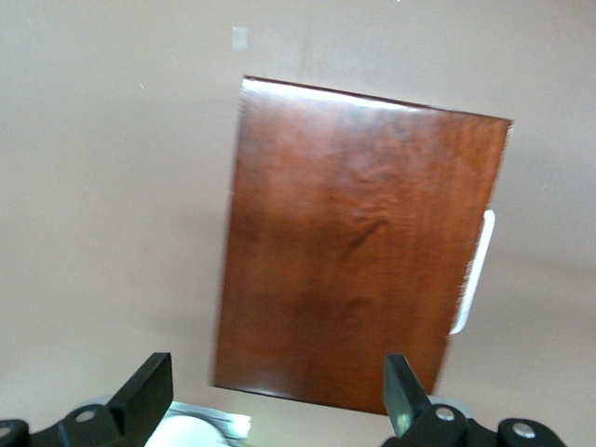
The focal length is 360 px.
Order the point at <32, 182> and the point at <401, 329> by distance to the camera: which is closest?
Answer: The point at <401, 329>.
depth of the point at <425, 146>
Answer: 34.5 centimeters.
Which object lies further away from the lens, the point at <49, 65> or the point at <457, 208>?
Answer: The point at <49, 65>.
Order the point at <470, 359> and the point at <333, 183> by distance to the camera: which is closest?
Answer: The point at <333, 183>.
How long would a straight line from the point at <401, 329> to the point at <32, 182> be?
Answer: 61.7 centimeters.
